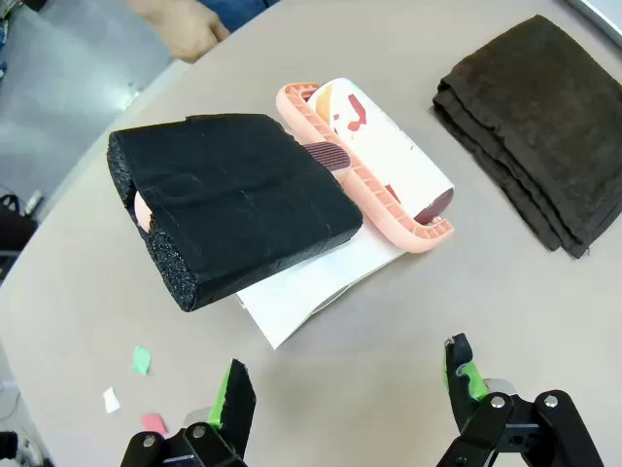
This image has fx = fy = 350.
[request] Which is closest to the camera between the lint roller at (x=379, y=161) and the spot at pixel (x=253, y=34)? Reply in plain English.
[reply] Checking the lint roller at (x=379, y=161) against the spot at pixel (x=253, y=34), the one with less depth is the lint roller at (x=379, y=161).
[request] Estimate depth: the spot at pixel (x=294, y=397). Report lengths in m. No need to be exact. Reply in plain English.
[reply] Seen from the camera, the spot at pixel (x=294, y=397) lies at a depth of 0.23 meters.
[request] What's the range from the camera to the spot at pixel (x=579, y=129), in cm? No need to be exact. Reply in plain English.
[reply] From the lens, the spot at pixel (x=579, y=129) is about 21 centimeters away.
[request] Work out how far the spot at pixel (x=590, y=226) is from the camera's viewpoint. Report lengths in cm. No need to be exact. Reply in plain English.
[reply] The range from the camera to the spot at pixel (x=590, y=226) is 20 centimeters.
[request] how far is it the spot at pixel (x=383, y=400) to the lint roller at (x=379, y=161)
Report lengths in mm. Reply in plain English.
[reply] The distance of the spot at pixel (x=383, y=400) from the lint roller at (x=379, y=161) is about 156 millimeters.
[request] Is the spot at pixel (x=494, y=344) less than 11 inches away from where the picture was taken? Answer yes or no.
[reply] Yes.
